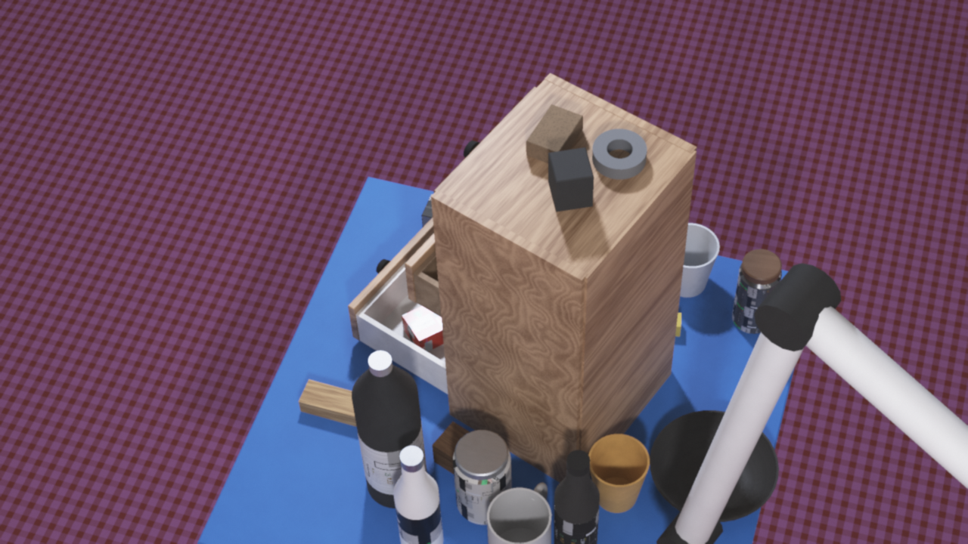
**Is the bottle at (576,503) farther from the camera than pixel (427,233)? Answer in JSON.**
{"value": false}

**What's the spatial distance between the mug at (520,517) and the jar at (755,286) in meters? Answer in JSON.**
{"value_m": 0.48}

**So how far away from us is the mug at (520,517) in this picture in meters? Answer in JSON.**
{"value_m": 2.24}

